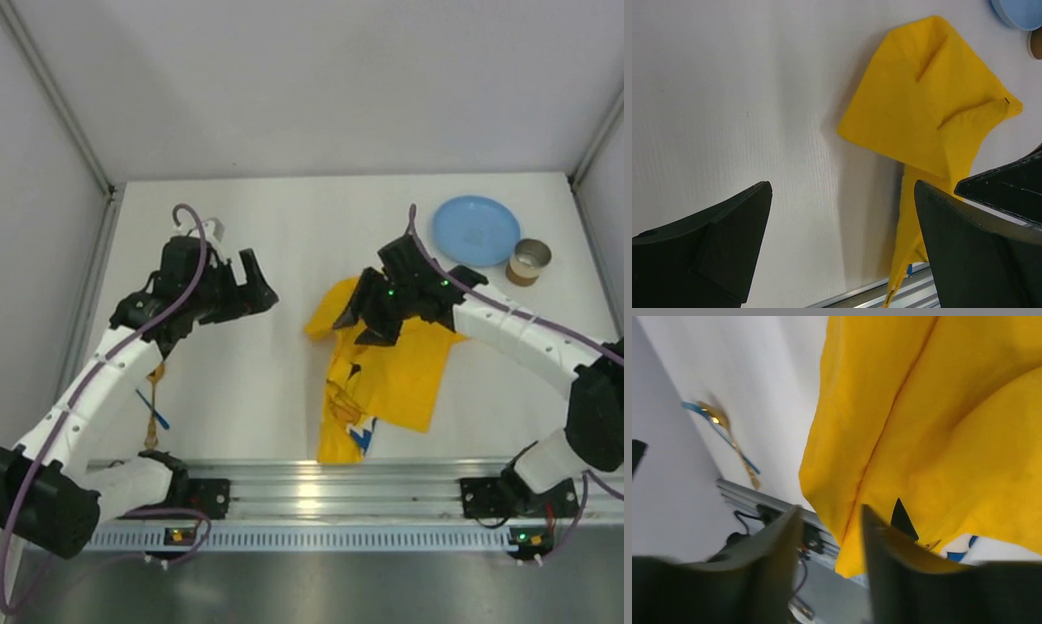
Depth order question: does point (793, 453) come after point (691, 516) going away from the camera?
No
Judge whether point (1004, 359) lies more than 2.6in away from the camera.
Yes
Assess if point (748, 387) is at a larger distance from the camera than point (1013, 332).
Yes
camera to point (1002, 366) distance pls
6.5in
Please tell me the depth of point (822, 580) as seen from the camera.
23.9in
